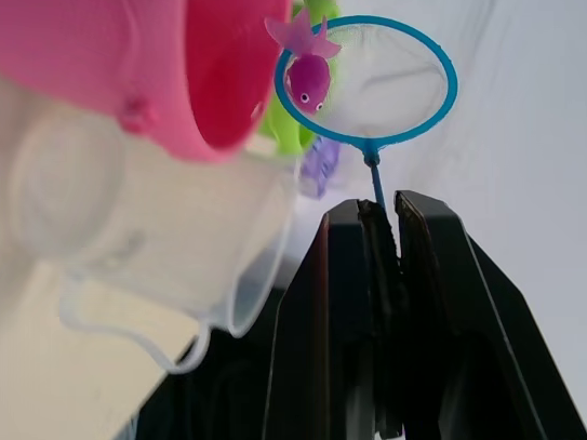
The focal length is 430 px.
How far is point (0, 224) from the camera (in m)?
0.20
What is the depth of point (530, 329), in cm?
6.3
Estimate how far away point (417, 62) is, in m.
0.18
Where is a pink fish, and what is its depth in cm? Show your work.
Pixel: (307, 77)
Endpoints: (289, 66), (339, 49)
Apparent size = sqrt((339 - 289)^2 + (66 - 49)^2) = 53 px
True size ≈ 2.1 cm
Distance = focal length * true size / apparent size = 430 * 2.1 / 53 = 17.0 cm
